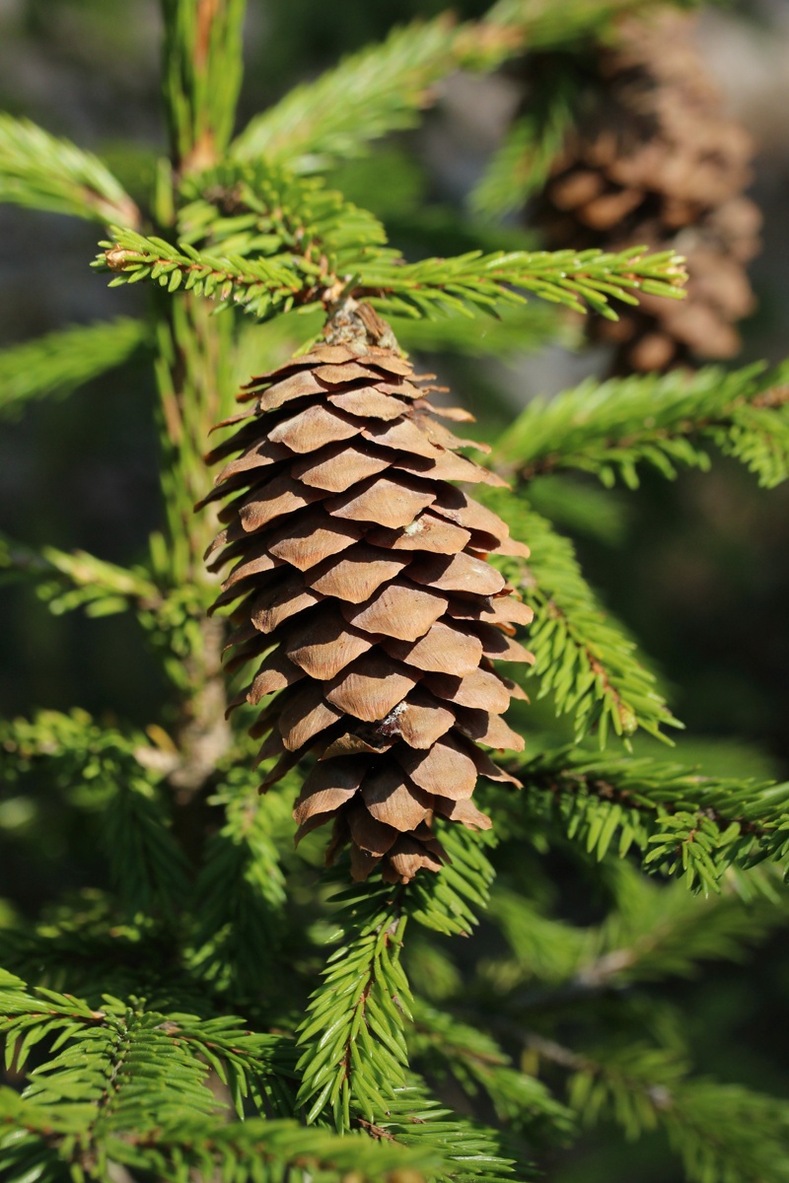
How far from the camera would you say the hanging pine cone near (368, 593) is in centimeters? -> 19.2 cm.
How far into the scene is the conifer branch near (395, 279), counting from the camera in centimeters? -> The depth is 21.6 cm.
Could you tell me how far apart the conifer branch near (395, 279) and the hanging pine cone near (368, 593) really are in centimeters? -> About 6.0 cm.
For this image, is pixel (363, 742) less than 10 cm away from the camera? (yes/no) -> No
